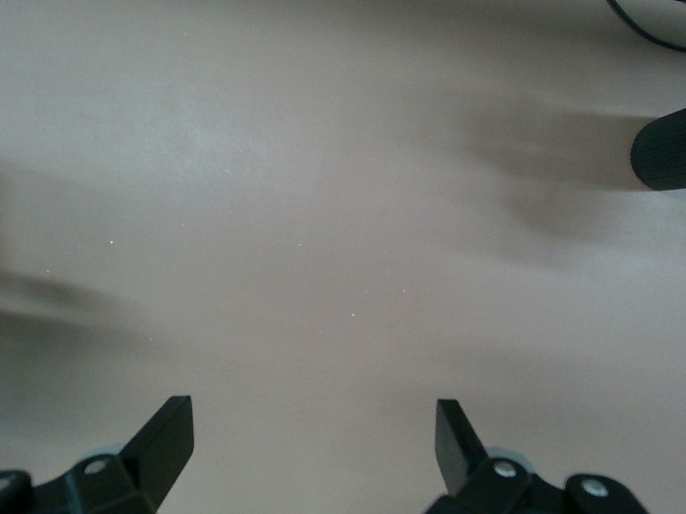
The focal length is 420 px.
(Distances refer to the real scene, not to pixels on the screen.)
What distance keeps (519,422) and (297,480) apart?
0.328 metres

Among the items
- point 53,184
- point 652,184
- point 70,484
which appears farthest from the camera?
point 53,184

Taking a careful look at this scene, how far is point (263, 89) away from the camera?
554 mm

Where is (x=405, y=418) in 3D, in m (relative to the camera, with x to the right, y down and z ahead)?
(0.085, 0.226, 0.585)

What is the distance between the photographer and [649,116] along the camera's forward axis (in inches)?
21.27

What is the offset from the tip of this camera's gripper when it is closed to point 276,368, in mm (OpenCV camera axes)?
(-88, 96, 422)

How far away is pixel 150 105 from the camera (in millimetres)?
561

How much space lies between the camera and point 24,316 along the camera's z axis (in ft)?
1.943

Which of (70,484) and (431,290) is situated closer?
(70,484)

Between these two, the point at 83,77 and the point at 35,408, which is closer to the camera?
the point at 83,77

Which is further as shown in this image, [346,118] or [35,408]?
[35,408]

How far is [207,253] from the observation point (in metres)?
0.575

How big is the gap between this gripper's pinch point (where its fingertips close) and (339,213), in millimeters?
418

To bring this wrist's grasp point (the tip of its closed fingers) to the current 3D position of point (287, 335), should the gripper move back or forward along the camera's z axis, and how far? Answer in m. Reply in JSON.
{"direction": "forward", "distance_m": 0.417}

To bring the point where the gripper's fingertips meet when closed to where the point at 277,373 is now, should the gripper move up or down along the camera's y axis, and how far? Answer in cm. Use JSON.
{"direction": "down", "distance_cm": 10.2}

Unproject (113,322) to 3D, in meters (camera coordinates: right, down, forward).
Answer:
(-0.333, 0.092, 0.589)

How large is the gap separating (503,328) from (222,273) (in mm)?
396

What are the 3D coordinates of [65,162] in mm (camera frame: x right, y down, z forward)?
(-389, -134, 572)

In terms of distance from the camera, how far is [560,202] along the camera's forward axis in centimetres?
55.3

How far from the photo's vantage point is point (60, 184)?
0.575 m

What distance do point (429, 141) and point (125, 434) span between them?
1.972ft

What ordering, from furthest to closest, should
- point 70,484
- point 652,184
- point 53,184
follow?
1. point 53,184
2. point 652,184
3. point 70,484

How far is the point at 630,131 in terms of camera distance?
543mm

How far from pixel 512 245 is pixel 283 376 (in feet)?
1.198

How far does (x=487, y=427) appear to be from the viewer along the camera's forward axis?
1.908ft

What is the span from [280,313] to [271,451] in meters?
0.204

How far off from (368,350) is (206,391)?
240mm
